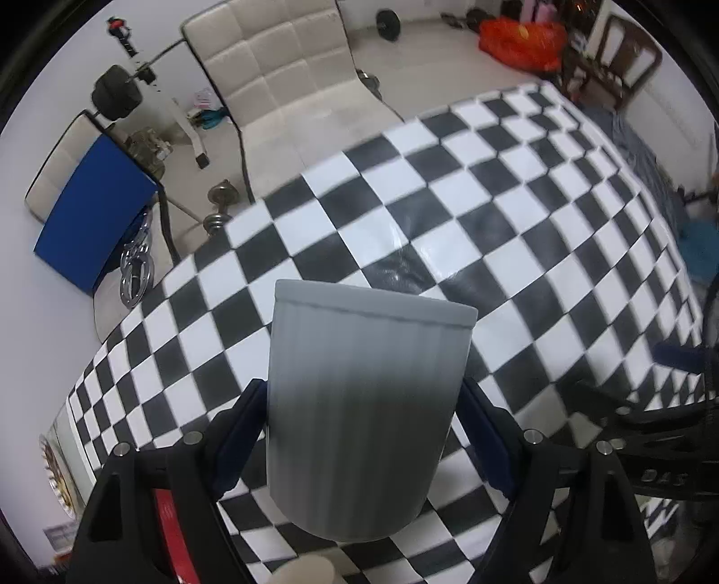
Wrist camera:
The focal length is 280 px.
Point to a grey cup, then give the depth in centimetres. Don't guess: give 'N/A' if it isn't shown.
(x=364, y=413), 7.8 centimeters
